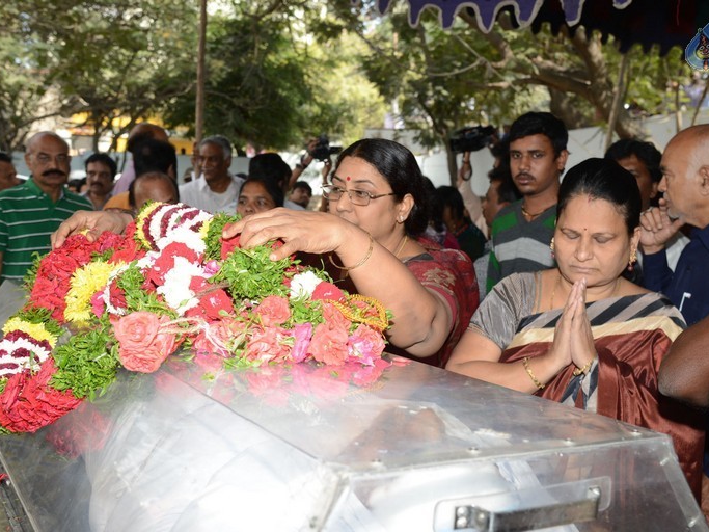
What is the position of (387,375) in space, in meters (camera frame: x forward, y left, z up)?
(1.89, -0.07, -0.25)

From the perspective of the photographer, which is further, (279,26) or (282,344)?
(279,26)

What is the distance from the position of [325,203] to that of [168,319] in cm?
291

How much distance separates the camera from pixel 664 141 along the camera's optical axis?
11.0 m

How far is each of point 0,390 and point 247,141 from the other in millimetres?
20335

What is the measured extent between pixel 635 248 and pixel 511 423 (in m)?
1.29

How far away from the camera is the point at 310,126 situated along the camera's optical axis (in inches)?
944

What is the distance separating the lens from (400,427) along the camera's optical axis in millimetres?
1479

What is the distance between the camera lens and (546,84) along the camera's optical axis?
33.8ft

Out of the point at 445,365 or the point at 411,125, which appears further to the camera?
the point at 411,125

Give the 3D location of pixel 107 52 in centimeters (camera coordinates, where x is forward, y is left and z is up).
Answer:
(1505, 442, 381)

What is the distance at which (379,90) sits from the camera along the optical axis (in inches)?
637

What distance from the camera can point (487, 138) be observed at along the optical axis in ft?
23.1

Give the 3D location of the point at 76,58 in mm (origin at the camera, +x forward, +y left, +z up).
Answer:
(14050, 4644, 3457)

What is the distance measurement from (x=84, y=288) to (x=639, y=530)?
184 centimetres

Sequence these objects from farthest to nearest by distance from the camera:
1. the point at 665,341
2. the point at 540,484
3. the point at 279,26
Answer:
the point at 279,26, the point at 665,341, the point at 540,484

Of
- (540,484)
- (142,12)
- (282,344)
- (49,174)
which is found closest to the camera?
(540,484)

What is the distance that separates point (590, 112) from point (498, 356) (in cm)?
1642

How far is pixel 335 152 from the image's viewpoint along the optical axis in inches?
282

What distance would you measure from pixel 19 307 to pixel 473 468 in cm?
253

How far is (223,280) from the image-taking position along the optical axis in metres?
2.05

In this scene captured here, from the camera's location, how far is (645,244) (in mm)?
3607

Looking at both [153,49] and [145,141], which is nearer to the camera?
[145,141]
